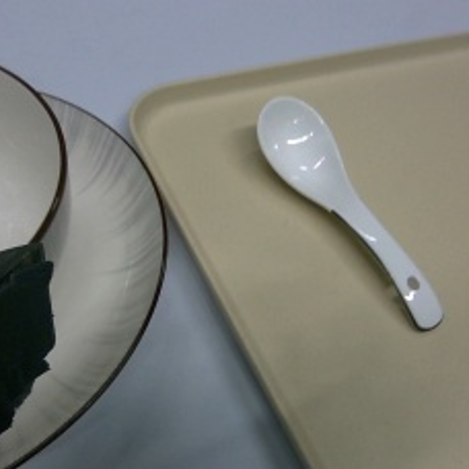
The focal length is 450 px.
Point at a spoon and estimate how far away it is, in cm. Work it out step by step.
Pixel: (338, 194)
Endpoints: (268, 104), (434, 326)
Apparent size = √((434 - 268)² + (326 - 104)²) = 277 px
True size ≈ 13.7 cm
Depth = focal length · true size / apparent size = 450 · 13.7 / 277 = 22.3 cm
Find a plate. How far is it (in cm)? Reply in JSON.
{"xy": [105, 237], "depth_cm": 18.8}
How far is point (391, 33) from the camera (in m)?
0.355
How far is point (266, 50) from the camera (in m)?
0.315
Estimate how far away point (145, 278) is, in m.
0.168
